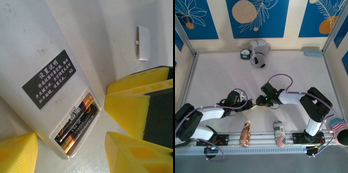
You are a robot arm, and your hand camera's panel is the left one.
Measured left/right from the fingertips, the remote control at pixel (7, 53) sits 30 millimetres to the left.
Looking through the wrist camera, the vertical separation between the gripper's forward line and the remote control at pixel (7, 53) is 57 millimetres up.
